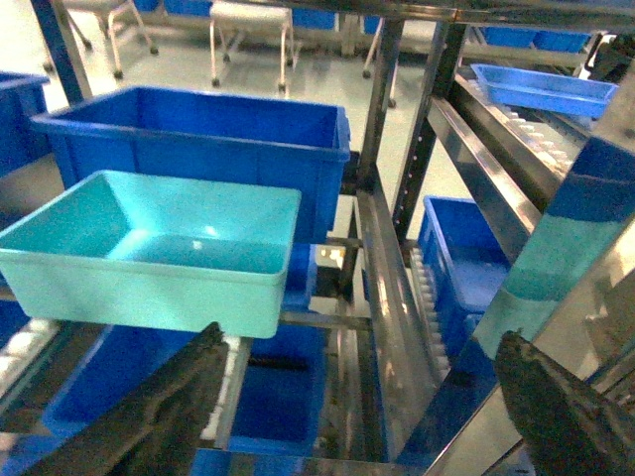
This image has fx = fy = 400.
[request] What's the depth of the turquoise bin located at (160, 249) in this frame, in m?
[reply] 0.639
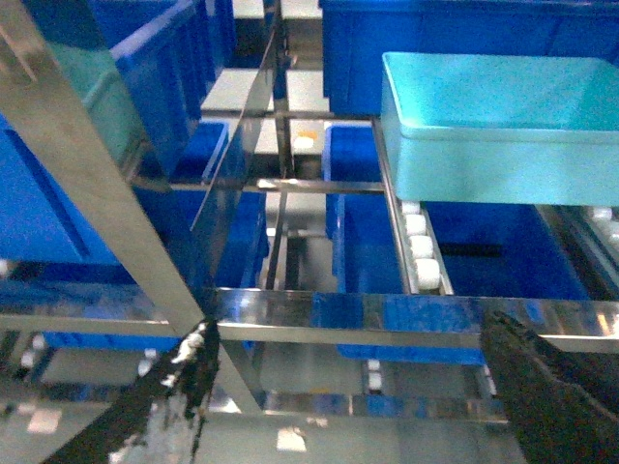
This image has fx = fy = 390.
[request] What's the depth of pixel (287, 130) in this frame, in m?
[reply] 0.995
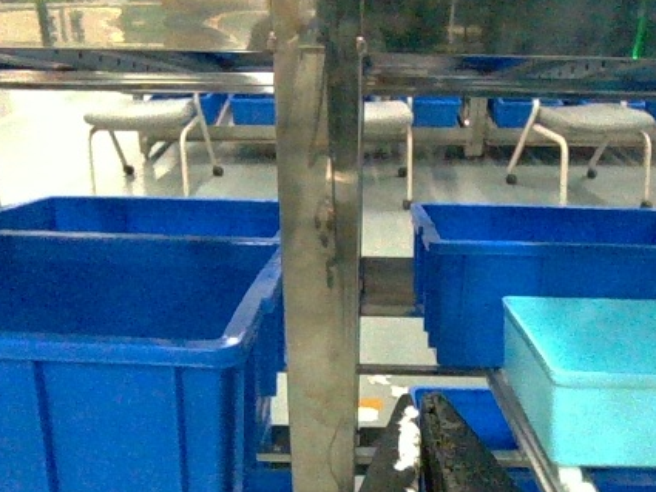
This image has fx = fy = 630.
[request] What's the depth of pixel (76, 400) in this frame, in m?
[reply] 0.438
